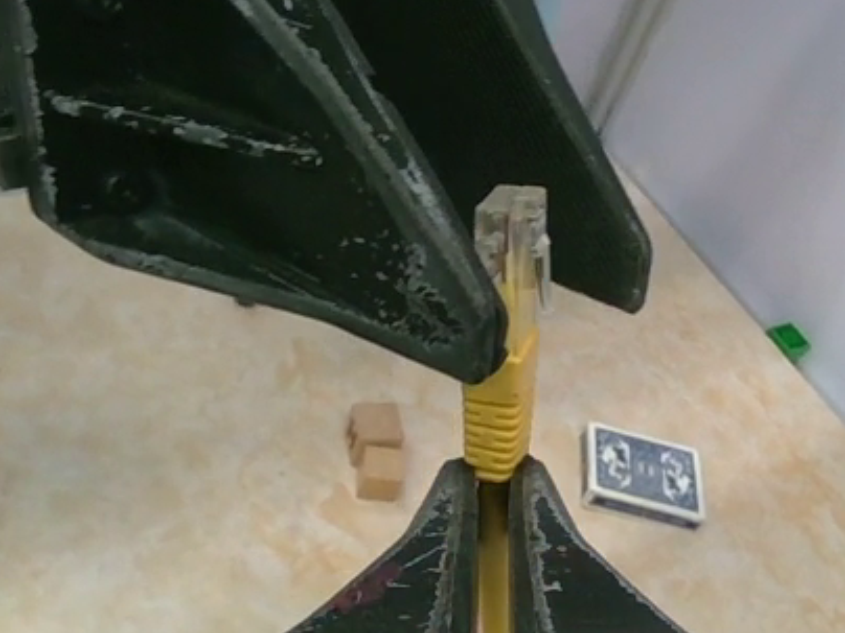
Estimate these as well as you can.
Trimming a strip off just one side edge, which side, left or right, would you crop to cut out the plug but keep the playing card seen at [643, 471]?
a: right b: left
b
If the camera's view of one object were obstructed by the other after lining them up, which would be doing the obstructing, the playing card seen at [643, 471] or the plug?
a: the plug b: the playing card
a
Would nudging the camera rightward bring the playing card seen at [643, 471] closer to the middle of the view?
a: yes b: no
a
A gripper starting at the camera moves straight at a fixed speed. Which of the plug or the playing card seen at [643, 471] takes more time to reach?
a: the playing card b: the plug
a
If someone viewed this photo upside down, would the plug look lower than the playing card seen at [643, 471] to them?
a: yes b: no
a
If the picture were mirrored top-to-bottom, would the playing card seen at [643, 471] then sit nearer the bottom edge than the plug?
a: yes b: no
b
